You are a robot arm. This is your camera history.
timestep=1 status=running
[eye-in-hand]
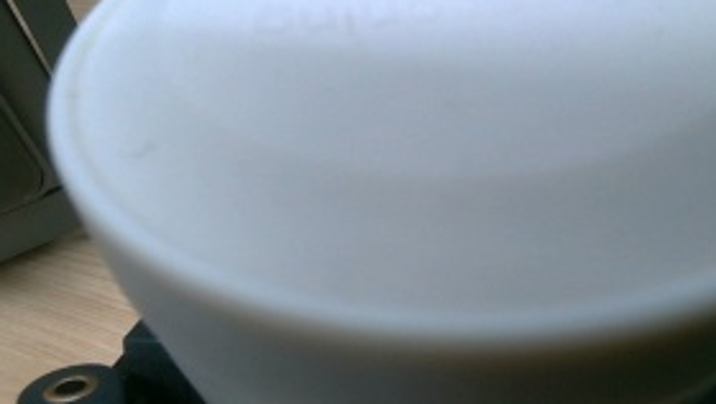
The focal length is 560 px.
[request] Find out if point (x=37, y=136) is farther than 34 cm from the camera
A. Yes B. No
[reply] B
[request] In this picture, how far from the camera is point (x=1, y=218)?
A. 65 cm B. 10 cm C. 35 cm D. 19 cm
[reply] D
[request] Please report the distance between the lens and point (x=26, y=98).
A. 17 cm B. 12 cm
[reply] A
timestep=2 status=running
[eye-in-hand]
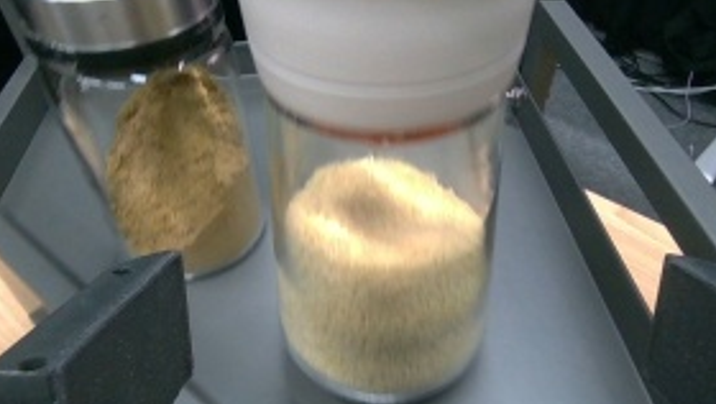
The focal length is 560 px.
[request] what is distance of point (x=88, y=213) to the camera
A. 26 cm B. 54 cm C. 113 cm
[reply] A
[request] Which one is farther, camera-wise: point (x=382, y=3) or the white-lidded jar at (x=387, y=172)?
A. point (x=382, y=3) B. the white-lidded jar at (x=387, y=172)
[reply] B
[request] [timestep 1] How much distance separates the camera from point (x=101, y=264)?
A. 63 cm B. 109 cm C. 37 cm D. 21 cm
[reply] D
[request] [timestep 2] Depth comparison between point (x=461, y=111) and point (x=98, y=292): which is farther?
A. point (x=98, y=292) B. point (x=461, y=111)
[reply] B
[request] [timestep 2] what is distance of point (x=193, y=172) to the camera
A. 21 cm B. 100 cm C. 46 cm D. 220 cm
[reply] A
